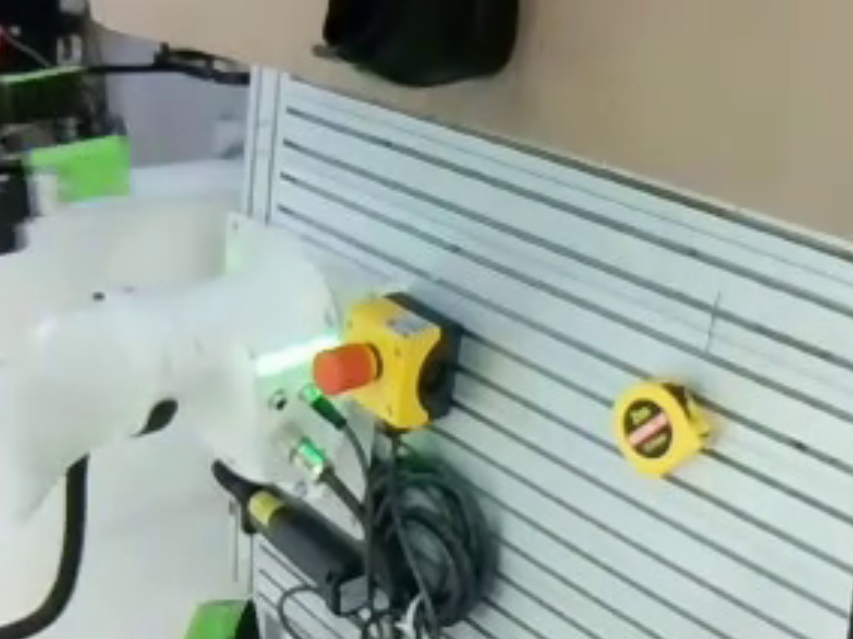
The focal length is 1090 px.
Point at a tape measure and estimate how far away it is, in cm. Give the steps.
Location: (655, 417)
Edge pixels: (633, 386), (681, 462)
Span in the image = sqrt((681 - 633)**2 + (462 - 386)**2) = 90 px
Actual span ~ 5.7 cm
Distance from the camera = focal length * actual span / span in the image = 1090 * 5.7 / 90 = 69.0 cm
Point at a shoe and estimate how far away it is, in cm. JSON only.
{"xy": [423, 10], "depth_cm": 49.7}
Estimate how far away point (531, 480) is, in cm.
80.7
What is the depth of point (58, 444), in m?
0.728
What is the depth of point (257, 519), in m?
1.021
